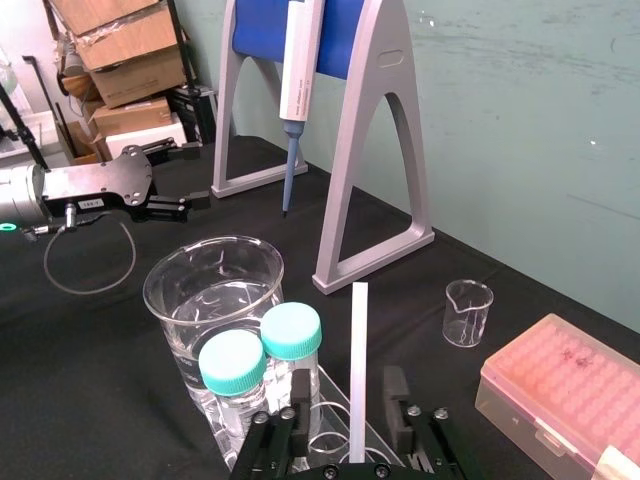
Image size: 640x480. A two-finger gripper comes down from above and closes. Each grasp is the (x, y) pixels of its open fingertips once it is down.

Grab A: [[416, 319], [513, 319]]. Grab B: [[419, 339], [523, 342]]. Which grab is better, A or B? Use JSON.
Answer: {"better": "A", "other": "slips"}

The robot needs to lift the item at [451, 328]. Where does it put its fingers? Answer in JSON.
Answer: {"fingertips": [[430, 309], [499, 326]]}

